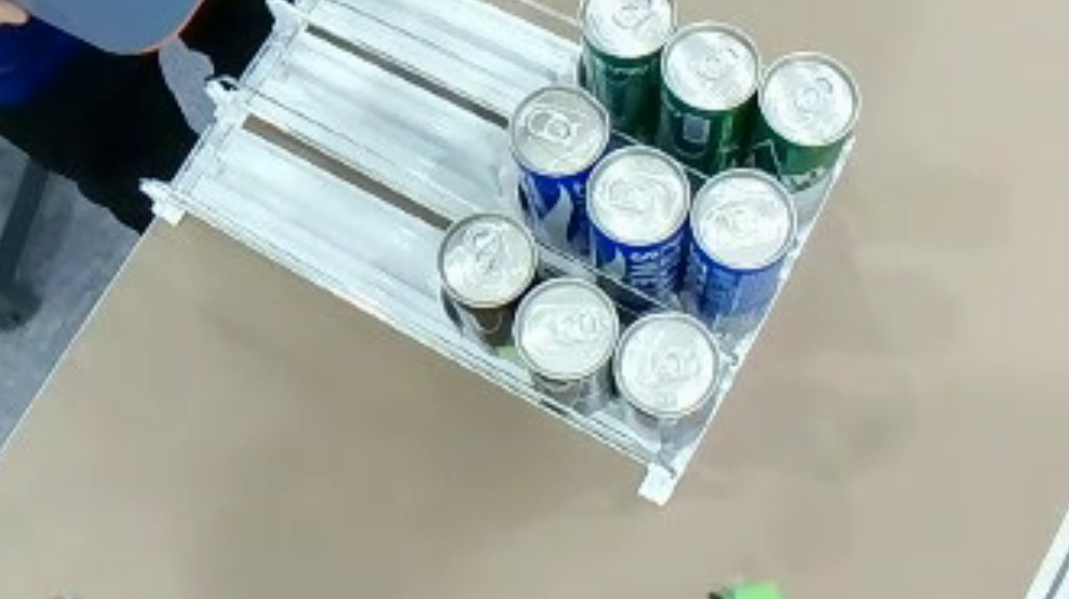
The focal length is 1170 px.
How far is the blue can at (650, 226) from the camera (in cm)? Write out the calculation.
Actual span ≈ 4.6 cm
Edges: (591, 226), (685, 226)
Span in the image = 685 - 591 = 94 px
Distance from the camera = focal length * actual span / span in the image = 1170 * 4.6 / 94 = 57.3 cm
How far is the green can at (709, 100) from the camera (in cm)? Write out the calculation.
Actual span ≈ 4.6 cm
Edges: (663, 98), (754, 102)
Span in the image = sqrt((754 - 663)^2 + (102 - 98)^2) = 91 px
Distance from the camera = focal length * actual span / span in the image = 1170 * 4.6 / 91 = 59.1 cm
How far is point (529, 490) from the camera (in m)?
0.670
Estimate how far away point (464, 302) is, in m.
0.583
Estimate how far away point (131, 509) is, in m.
0.712
